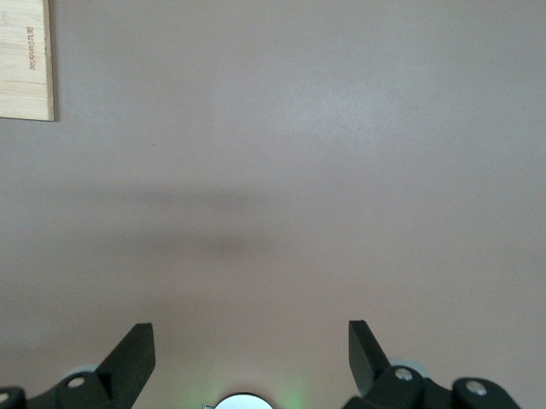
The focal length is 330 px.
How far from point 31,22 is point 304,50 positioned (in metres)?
0.475

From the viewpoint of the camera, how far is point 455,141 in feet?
1.987

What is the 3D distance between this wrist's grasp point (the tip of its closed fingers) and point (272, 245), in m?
0.482

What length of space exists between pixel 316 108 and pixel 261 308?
40.5 centimetres

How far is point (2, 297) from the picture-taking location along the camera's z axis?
0.667 metres

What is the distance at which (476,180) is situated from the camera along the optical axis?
618 millimetres

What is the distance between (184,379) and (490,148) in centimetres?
76.6

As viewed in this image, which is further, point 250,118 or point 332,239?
point 332,239

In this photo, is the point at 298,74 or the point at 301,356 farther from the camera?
the point at 301,356

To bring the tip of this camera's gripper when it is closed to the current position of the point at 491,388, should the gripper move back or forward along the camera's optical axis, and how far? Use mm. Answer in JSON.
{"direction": "back", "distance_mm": 70}

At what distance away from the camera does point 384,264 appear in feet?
2.131

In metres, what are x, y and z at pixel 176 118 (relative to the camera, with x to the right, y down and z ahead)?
(-0.181, -0.160, 0.604)

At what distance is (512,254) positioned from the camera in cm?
64.3

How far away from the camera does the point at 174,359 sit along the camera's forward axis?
0.690 metres

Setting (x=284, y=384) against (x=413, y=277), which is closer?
(x=413, y=277)

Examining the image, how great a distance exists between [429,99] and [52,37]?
2.236 feet

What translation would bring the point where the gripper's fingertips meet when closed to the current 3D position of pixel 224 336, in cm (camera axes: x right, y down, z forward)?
(-9.3, 21.0, 51.6)

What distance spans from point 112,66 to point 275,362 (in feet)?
2.160

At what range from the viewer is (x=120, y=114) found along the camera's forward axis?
1.980 ft

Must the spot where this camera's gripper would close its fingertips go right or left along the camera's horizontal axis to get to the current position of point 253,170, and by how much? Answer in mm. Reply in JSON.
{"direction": "left", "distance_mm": 29}

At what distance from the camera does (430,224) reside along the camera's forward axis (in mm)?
634

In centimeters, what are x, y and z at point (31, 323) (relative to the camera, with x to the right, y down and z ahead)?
(-50.4, 24.4, 67.7)

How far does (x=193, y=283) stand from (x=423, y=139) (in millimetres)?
521

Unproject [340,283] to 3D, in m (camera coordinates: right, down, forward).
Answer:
(0.131, 0.155, 0.657)

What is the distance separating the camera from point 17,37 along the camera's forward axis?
1.865ft
